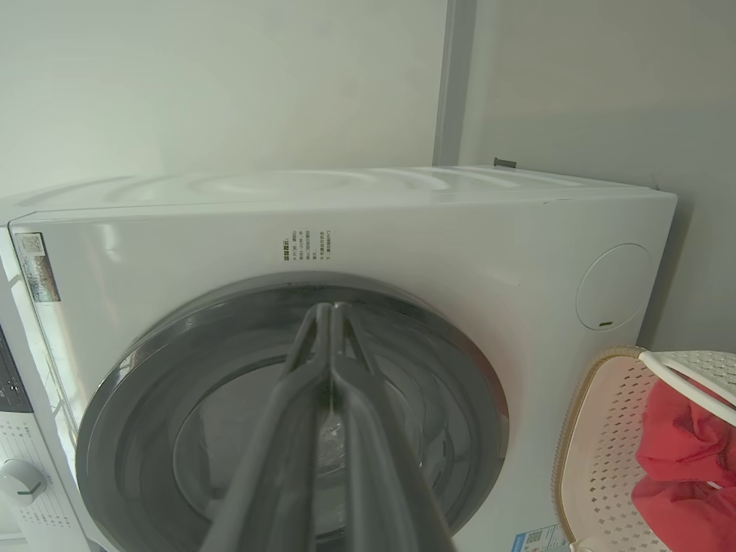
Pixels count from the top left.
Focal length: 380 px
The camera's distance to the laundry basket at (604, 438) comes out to 0.466 m.
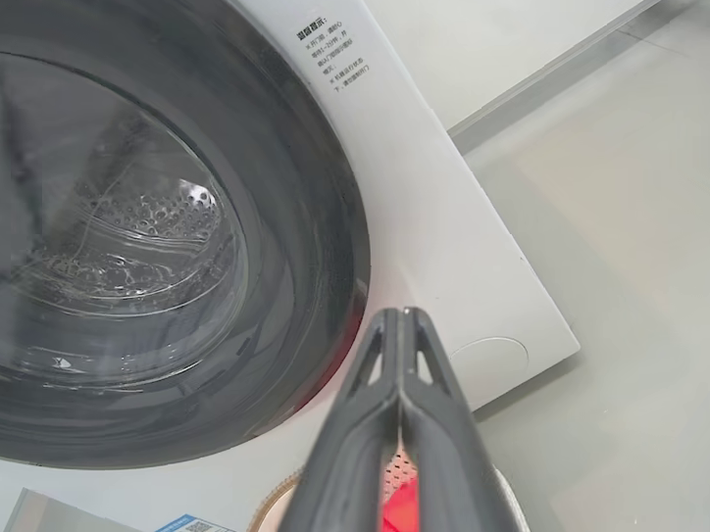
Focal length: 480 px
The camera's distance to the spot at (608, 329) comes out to 0.562 m.
